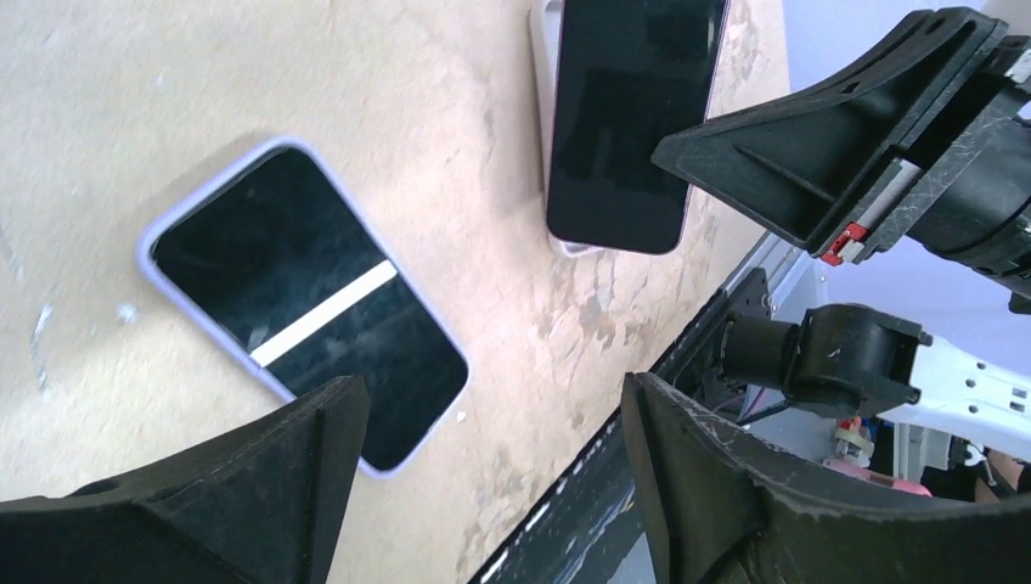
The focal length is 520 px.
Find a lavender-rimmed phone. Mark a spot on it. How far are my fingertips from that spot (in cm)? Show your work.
Where the fingertips would meet: at (495, 385), depth ≈ 14.8 cm
Lavender-rimmed phone: at (266, 256), depth ≈ 19.9 cm
Forward = object depth − fingertip depth = 19.9 − 14.8 = 5.1 cm
Right of the fingertips ≈ -9.1 cm
Down from the fingertips ≈ -4.1 cm
Total distance = √(forward² + right² + down²) = √(5.1² + (-9.1)² + (-4.1)²) = 11.2 cm
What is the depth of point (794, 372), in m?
0.427
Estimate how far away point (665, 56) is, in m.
0.230
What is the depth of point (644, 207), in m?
0.260
